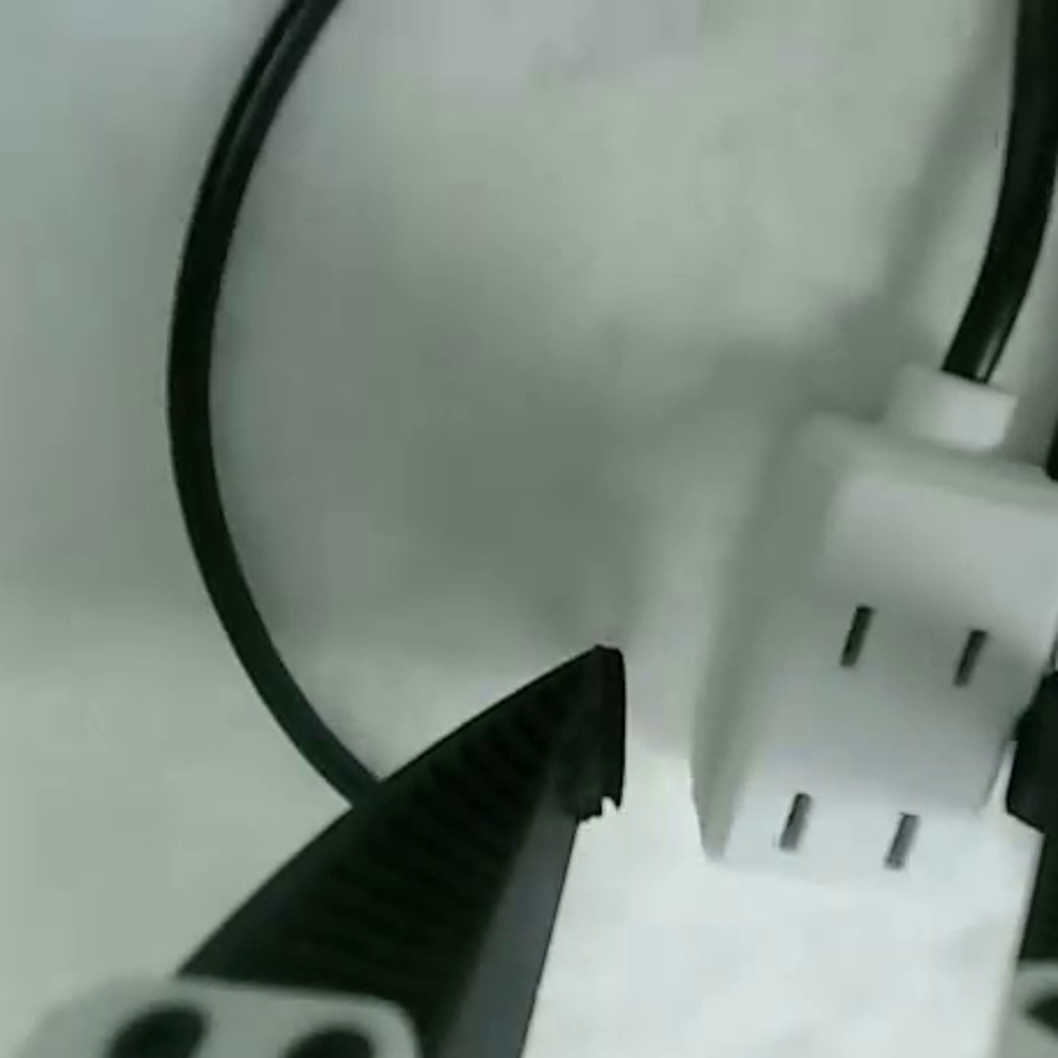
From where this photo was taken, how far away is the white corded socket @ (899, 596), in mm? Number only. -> 117
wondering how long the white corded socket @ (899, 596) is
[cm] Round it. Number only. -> 6
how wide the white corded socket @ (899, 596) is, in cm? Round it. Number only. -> 4
